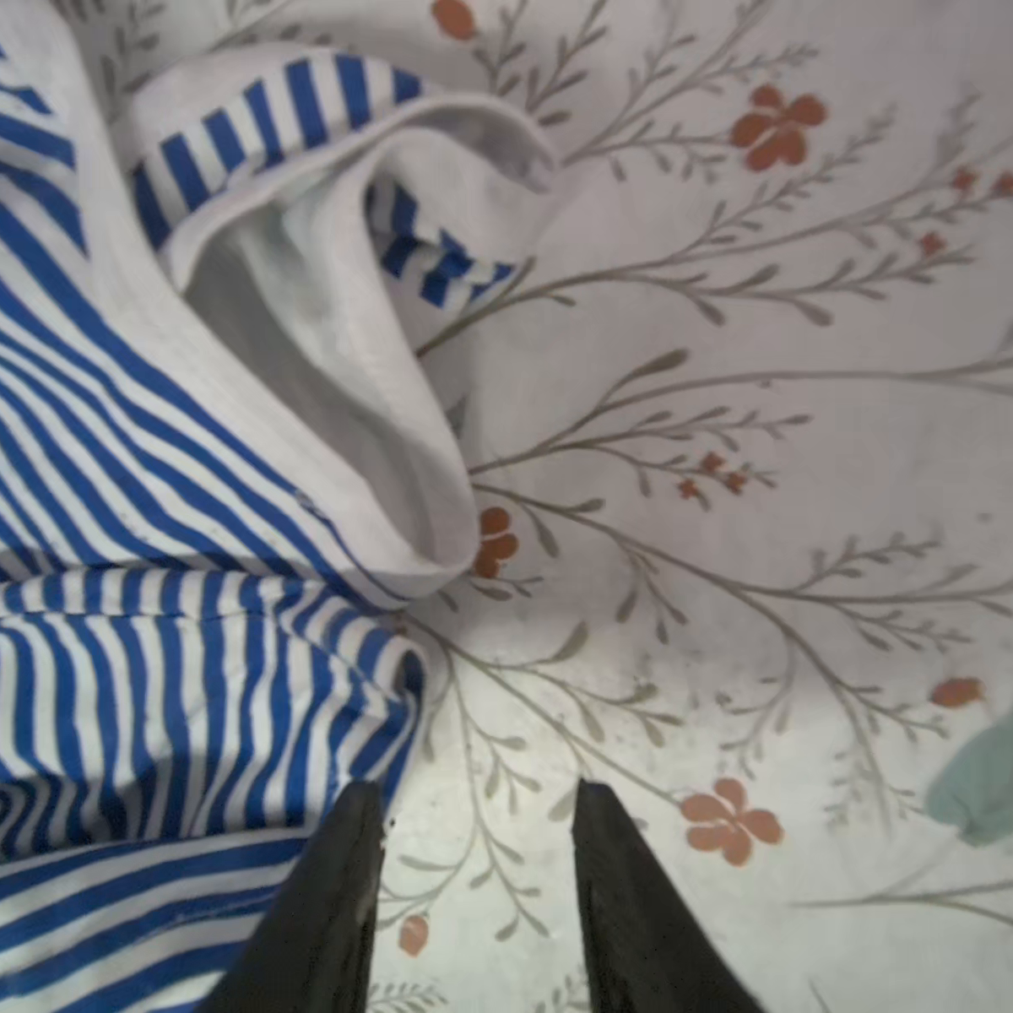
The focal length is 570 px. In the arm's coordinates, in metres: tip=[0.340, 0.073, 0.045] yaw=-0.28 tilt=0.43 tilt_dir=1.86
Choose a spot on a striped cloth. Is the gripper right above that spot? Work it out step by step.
Striped cloth: pixel (41, 669)
Going straight down, the gripper lands at: (508, 718)
Error right in the picture ~ -0.106 m
Error up in the picture ~ 0.008 m
Picture right, in the arm's axes = (cos(yaw), sin(yaw)) = (cos(-0.28), sin(-0.28)) = (0.961, -0.276)
Picture up, in the arm's axes = (-sin(yaw), cos(yaw)) = (0.276, 0.961)
Move = error right * picture right + error up * picture up = -0.106 * (0.961, -0.276) + 0.008 * (0.276, 0.961) = (-0.100, 0.037) m
New position = tip + move = (0.340, 0.073) + (-0.100, 0.037) = (0.240, 0.110) m
Distance to move = sqrt((-0.100)**2 + 0.037**2) = 0.107 m
Lined up (within 0.02 m)? 0.107 >= 0.02, so no
